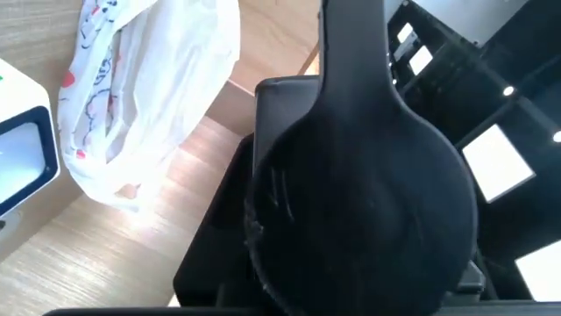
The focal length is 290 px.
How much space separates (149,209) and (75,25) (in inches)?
14.97

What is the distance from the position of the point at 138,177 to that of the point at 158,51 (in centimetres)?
21.0

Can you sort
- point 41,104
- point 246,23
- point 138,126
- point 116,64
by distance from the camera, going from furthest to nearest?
point 246,23
point 138,126
point 116,64
point 41,104

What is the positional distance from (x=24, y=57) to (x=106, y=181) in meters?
0.211

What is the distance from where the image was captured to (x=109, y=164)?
47.6 cm

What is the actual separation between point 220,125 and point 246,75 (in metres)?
0.181

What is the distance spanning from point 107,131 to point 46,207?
0.157 meters

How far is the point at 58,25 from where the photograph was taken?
0.295 m

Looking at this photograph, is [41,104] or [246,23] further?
[246,23]

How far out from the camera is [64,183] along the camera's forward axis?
48.3 centimetres

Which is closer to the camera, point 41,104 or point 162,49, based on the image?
point 41,104

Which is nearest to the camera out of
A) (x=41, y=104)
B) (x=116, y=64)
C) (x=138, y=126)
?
(x=41, y=104)

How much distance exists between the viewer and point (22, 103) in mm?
231

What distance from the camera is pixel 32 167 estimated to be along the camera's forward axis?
0.273 metres

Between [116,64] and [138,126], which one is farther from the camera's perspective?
[138,126]

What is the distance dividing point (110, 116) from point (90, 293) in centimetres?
28.4

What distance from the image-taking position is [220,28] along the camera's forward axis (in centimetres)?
38.5

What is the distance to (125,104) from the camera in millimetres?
481

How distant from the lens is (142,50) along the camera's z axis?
0.434 meters

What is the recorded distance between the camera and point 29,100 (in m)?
0.235

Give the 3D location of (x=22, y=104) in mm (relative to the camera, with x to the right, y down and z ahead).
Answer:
(-210, -41, 230)

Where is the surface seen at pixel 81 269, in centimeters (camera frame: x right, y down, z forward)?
(-32.3, 18.4, 45.9)

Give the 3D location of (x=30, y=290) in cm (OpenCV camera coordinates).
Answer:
(-36.3, 19.5, 40.9)
